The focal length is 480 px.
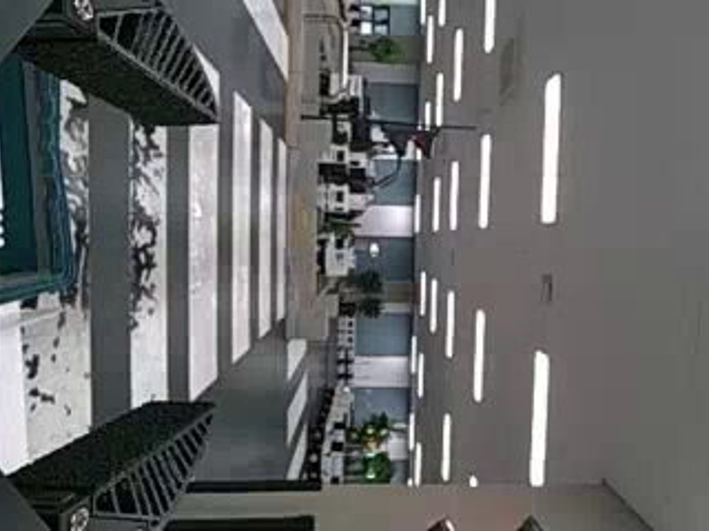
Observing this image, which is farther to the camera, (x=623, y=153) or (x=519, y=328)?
(x=519, y=328)

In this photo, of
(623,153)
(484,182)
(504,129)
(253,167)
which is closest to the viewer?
(623,153)

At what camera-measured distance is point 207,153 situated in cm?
335.1

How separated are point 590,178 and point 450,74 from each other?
21.810ft

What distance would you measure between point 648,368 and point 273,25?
496.5cm

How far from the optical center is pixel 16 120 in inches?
13.97

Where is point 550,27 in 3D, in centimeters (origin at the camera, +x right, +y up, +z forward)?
(176.9, 215.6, 415.5)

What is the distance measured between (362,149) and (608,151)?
7404mm

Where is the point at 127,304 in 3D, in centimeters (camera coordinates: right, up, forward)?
(-104.9, -18.1, 233.5)

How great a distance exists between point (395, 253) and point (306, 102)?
7736mm

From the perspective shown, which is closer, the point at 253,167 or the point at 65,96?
the point at 65,96

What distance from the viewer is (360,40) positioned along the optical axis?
1351.9 centimetres

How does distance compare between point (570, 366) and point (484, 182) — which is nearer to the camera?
point (570, 366)

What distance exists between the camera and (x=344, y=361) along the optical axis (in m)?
14.048

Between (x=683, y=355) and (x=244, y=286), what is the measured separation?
3.409 meters

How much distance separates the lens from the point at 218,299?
367.5cm

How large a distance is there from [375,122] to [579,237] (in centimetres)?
367.6

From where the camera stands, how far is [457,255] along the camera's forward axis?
830.9 cm

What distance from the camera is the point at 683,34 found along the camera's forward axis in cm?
228.2

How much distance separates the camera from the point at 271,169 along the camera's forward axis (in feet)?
17.863

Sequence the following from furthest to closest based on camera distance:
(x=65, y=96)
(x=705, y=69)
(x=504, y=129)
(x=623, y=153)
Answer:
(x=504, y=129) → (x=623, y=153) → (x=705, y=69) → (x=65, y=96)

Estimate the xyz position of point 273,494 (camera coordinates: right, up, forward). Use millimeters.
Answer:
(-476, -1372, 2918)

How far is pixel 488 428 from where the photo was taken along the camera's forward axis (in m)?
5.857
